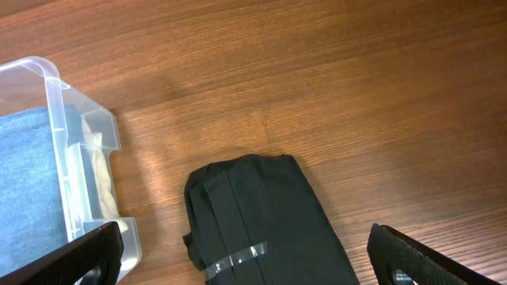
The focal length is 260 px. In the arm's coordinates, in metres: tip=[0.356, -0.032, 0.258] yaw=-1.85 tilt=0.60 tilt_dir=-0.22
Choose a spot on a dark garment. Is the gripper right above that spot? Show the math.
Dark garment: at (252, 202)
Going straight down, the gripper lands at: (259, 200)
Error right in the picture ≈ -0.009 m
Error up in the picture ≈ -0.002 m
Picture right, in the arm's axes = (cos(yaw), sin(yaw)) = (cos(-1.85), sin(-1.85)) = (-0.276, -0.961)
Picture up, in the arm's axes = (-sin(yaw), cos(yaw)) = (0.961, -0.276)
Move = error right × picture right + error up × picture up = -0.009 × (-0.276, -0.961) + (-0.002) × (0.961, -0.276) = (0.001, 0.009) m
New position = tip + move = (0.356, -0.032) + (0.001, 0.009) = (0.357, -0.023) m
Length of the move = √(0.001² + 0.009²) = 0.009 m
Lined up (within 0.02 m)? 0.009 < 0.02, so yes
